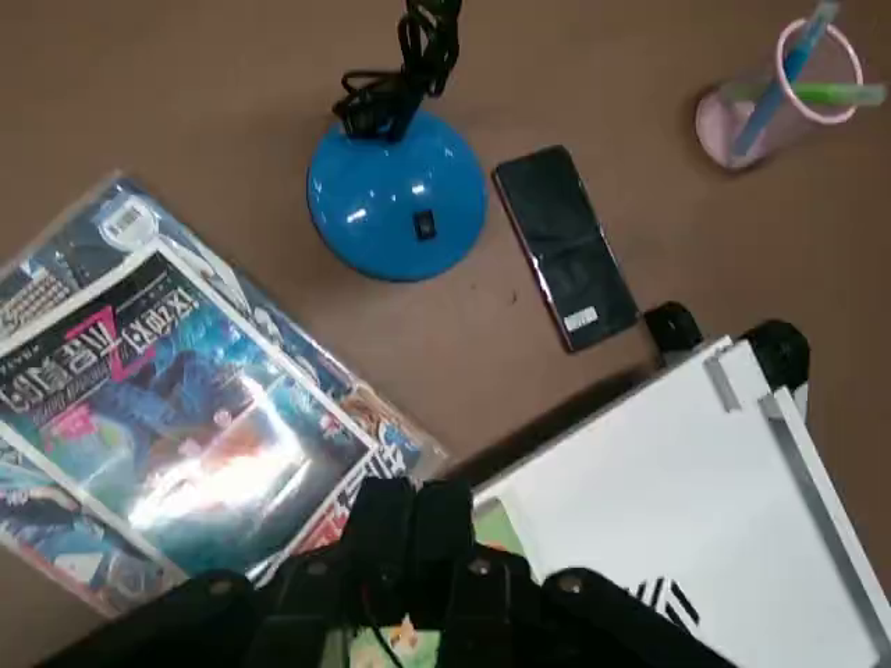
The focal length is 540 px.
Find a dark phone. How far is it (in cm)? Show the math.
Location: (586, 292)
Edge pixels: (526, 156), (606, 337)
Apparent span = √((606 − 526)² + (337 − 156)²) = 198 px
Real span ≈ 16.6 cm
Depth = focal length × real span ÷ apparent span = 540 × 16.6 ÷ 198 = 45.3 cm
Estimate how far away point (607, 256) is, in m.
0.462
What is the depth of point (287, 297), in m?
0.388
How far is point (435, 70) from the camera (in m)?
0.301
